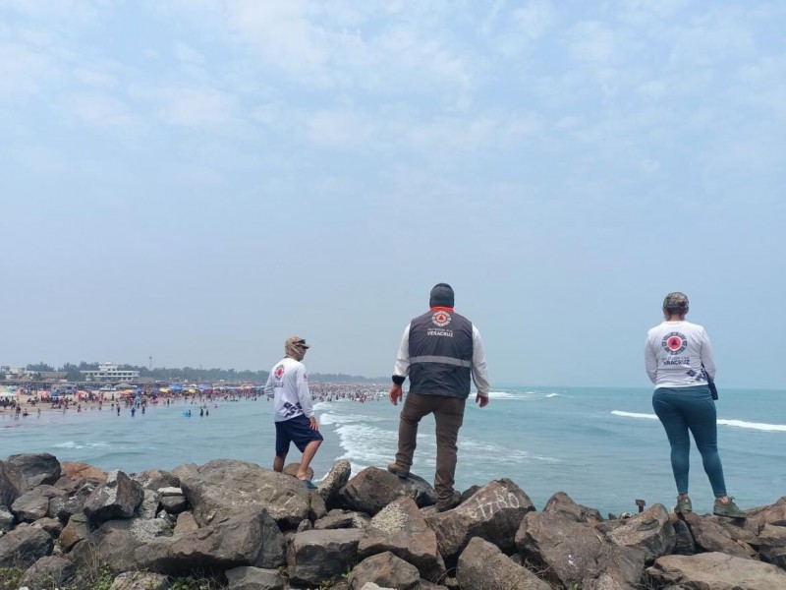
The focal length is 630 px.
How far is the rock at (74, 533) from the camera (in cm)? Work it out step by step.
Edges: (58, 544), (88, 520)
Real span: about 35.3 cm
Span in pixels = sqrt((88 - 58)^2 + (544 - 520)^2) = 38 px
Distance = focal length * real span / span in pixels = 630 * 35.3 / 38 = 585.2 cm
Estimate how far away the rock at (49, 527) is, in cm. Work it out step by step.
Edges: (34, 522), (58, 536)
Real span: about 27.5 cm
Span in pixels = sqrt((58 - 34)^2 + (536 - 522)^2) = 28 px
Distance = focal length * real span / span in pixels = 630 * 27.5 / 28 = 618.8 cm
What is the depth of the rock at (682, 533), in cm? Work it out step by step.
Edges: (676, 516), (677, 554)
Real span: about 34.2 cm
Span in pixels = sqrt((677 - 676)^2 + (554 - 516)^2) = 38 px
Distance = focal length * real span / span in pixels = 630 * 34.2 / 38 = 567.0 cm
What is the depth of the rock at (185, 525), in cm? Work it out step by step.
Edges: (174, 527), (198, 527)
Real span: about 22.7 cm
Span in pixels = 198 - 174 = 24 px
Distance = focal length * real span / span in pixels = 630 * 22.7 / 24 = 595.9 cm
